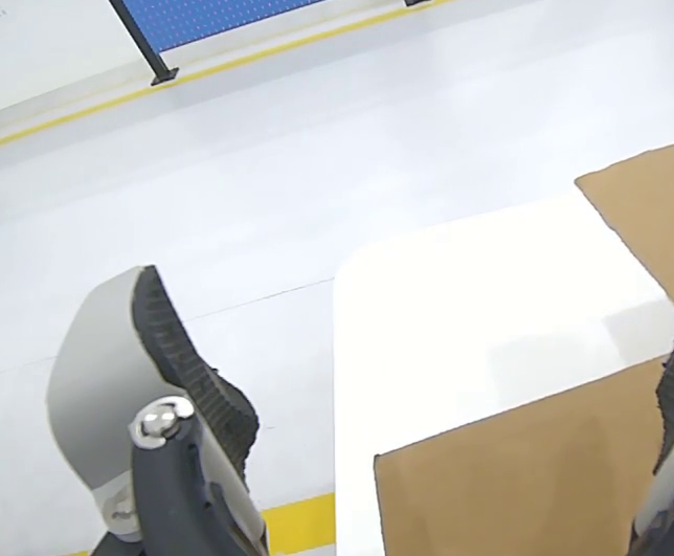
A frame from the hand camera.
Prompt: Compare the depth of pixel (443, 133) and pixel (238, 92); which is closer to the camera?
Response: Pixel (443, 133)

Prompt: I want the one farther from the camera, pixel (582, 45) or pixel (635, 135).
Response: Pixel (582, 45)

Prompt: Checking: how far is pixel (266, 249) from my camera right now? Roughly is fine.
Response: Approx. 1.6 m

Prompt: How far does pixel (528, 213) lie from the point of view of this shot? Roughly is fine.
Response: Approx. 0.4 m

